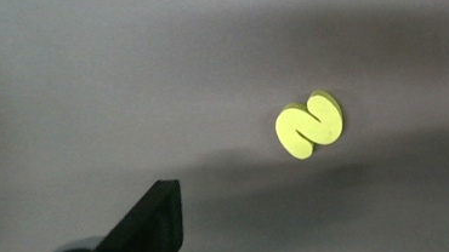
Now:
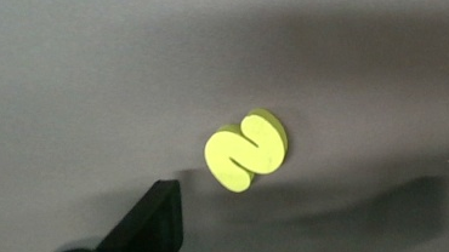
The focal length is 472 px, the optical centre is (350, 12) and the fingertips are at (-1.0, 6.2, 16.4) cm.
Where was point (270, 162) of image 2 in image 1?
[330, 135]
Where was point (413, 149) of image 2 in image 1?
[447, 128]
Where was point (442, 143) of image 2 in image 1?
out of view
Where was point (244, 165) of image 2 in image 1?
[308, 137]
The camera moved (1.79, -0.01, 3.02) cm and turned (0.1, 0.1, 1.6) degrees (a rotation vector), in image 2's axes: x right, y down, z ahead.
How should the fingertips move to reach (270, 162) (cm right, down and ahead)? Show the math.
Match in image 1: (330, 135)
Lens distortion: small
Without the rotation = (330, 135) rotated by (-0.1, -0.1, -1.6) degrees = (333, 136)
Parallax in x = 333 - 270 = 63 px
Pixels from centre = 333 - 350 = -17 px
Depth = (focal length * move right - pixels from centre * move ahead) / parallax = (472 * 1.79 - (-17) * 3.02) / 63 = (844.88 - (-51.34)) / 63 = 896.22 / 63 = 14.2 cm
Right of the camera = (x - centre x) * depth / focal length = (270 - 350) * 14.2 / 472 = -2.4 cm
Down from the camera = (y - centre y) * depth / focal length = (162 - 12) * 14.2 / 472 = 4.5 cm
Offset = (right, down, depth) - fingertips = (-2.4, 4.5, 14.2) - (-1.0, 6.2, 16.4) = (-1.4, -1.7, -2.2) cm
If I closed now, would that point be between the fingertips? no
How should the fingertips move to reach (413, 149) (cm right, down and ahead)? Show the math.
Match in image 1: (447, 128)
Lens distortion: small
Without the rotation = (447, 128) rotated by (-0.1, -0.1, -1.6) degrees = (449, 126)
Parallax in x = 449 - 413 = 36 px
Pixels from centre = 449 - 350 = 99 px
Depth = (focal length * move right - pixels from centre * move ahead) / parallax = (472 * 1.79 - 99 * 3.02) / 36 = (844.88 - 298.98) / 36 = 545.9 / 36 = 15.2 cm
Right of the camera = (x - centre x) * depth / focal length = (413 - 350) * 15.2 / 472 = 2.0 cm
Down from the camera = (y - centre y) * depth / focal length = (149 - 12) * 15.2 / 472 = 4.4 cm
Offset = (right, down, depth) - fingertips = (2.0, 4.4, 15.2) - (-1.0, 6.2, 16.4) = (3.0, -1.8, -1.2) cm
If I closed now, would that point be between the fingertips? no
